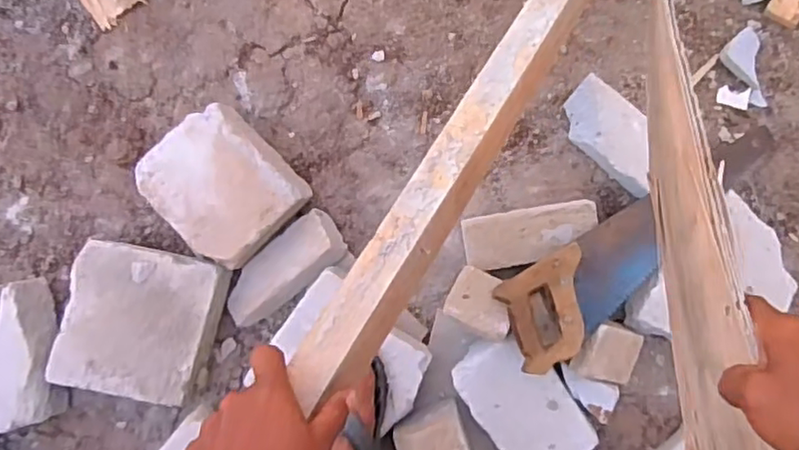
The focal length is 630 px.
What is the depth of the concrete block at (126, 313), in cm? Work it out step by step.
Edge pixels: (65, 306), (212, 344)
Physical span ≈ 21.8 cm
Span in the image = √((212 − 65)² + (344 − 306)²) = 152 px
Distance = focal length × physical span / span in the image = 630 × 21.8 / 152 = 90.4 cm
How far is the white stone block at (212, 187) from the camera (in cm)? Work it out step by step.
Edge pixels: (168, 132), (269, 240)
Physical span ≈ 21.7 cm
Span in the image = √((269 − 168)² + (240 − 132)²) = 148 px
Distance = focal length × physical span / span in the image = 630 × 21.7 / 148 = 92.4 cm
